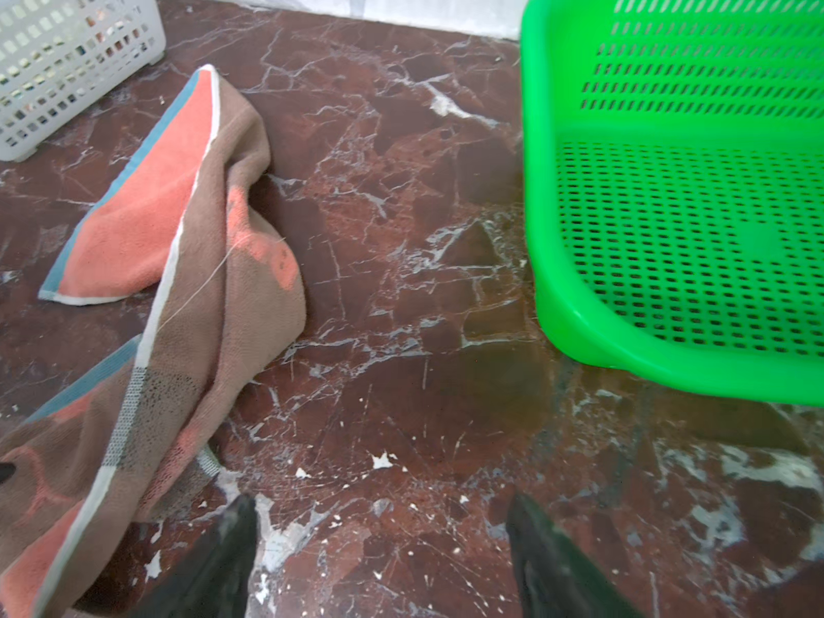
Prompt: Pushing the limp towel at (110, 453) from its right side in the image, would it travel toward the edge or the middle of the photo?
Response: The edge

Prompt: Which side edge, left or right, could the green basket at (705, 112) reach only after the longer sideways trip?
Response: Left

